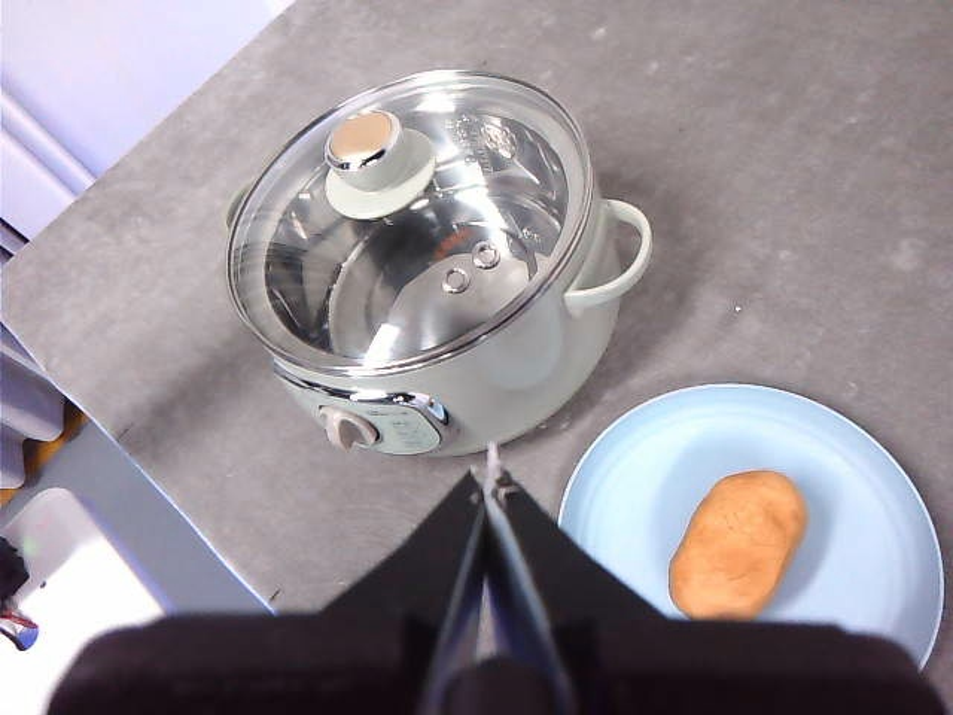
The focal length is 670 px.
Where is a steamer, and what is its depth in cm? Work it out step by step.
Location: (507, 359)
Edge pixels: (282, 378), (589, 153)
Size in the image = sqrt((589 - 282)^2 + (378 - 153)^2) = 381 px
Real size: about 22.8 cm
Distance from the camera = focal length * real size / size in the image = 670 * 22.8 / 381 = 40.1 cm
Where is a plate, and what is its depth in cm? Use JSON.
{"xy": [879, 522], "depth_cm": 37.5}
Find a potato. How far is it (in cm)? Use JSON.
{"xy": [737, 544], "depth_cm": 34.1}
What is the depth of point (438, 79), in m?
0.464
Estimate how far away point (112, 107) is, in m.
1.320
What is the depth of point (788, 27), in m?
0.598
